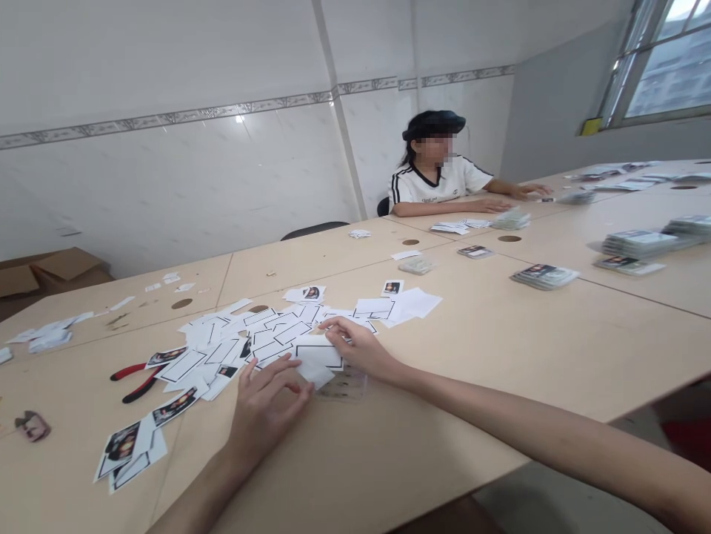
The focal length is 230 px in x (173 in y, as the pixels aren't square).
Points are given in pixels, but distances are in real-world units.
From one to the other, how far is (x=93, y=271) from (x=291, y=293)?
232.2 cm

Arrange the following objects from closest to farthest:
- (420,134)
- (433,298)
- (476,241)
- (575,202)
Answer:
1. (433,298)
2. (476,241)
3. (575,202)
4. (420,134)

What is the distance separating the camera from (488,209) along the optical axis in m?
0.932

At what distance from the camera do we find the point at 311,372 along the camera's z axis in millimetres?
296

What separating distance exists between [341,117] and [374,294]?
1900 mm

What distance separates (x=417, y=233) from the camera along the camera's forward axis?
82.7 cm

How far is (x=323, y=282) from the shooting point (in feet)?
1.967

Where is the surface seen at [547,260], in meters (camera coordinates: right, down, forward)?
(0.428, -0.019, 0.551)

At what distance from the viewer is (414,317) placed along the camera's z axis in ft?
1.399

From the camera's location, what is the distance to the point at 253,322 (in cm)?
47.1

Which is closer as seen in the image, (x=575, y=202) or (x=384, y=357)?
(x=384, y=357)

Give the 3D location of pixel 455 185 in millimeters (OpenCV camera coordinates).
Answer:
(494, -538, 1197)

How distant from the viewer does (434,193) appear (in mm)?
1170

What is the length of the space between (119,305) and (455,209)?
1253 millimetres

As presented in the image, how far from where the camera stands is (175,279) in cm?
81.4

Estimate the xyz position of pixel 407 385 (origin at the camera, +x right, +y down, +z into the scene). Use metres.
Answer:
(0.056, 0.170, 0.259)

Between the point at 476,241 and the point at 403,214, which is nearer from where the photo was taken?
the point at 476,241

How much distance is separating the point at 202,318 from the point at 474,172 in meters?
1.384

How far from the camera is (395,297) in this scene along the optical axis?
48.9 cm

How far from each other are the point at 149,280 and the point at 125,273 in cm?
159.4

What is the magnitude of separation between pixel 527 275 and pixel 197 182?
6.776 ft

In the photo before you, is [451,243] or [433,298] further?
[451,243]

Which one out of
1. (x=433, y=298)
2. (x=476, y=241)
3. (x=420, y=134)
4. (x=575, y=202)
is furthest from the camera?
(x=420, y=134)
